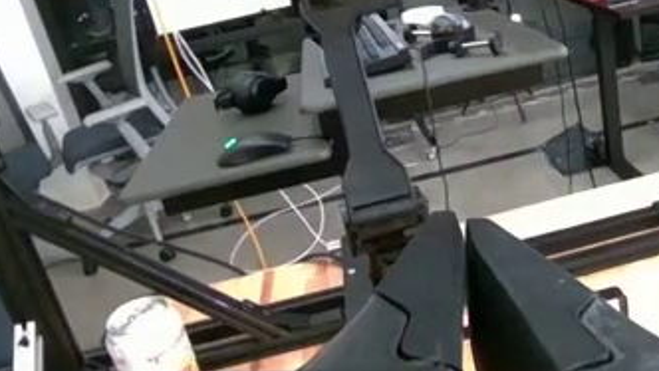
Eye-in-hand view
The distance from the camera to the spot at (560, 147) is 293.7 centimeters.
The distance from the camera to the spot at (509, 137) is 325.9 centimeters.
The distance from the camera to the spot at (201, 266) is 284.5 centimeters.
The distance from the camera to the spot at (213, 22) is 329.0 centimeters.
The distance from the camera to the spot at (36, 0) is 346.1 centimeters.
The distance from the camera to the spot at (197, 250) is 300.5 centimeters.
